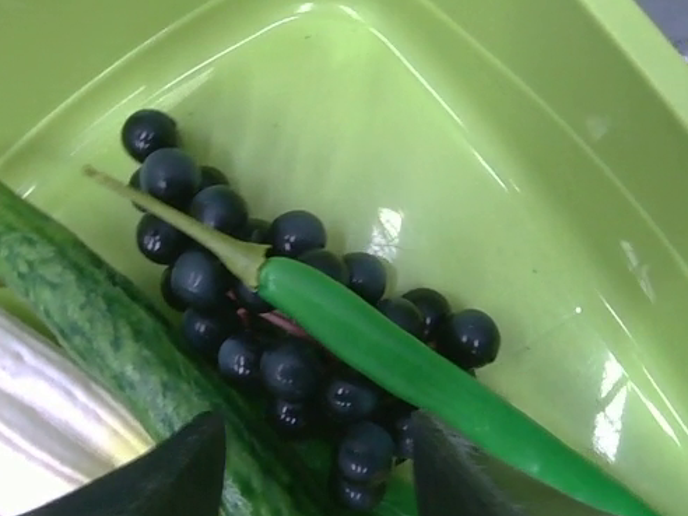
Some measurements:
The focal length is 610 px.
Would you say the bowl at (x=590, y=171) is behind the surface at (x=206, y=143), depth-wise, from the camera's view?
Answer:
no
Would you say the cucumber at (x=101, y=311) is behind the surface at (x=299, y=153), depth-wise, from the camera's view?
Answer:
no
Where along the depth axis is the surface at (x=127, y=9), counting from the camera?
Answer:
19.2 centimetres
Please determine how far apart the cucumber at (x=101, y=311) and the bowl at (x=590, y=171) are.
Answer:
14.8 centimetres
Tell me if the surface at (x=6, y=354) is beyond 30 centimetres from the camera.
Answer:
no
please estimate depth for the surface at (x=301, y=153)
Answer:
21.4 centimetres
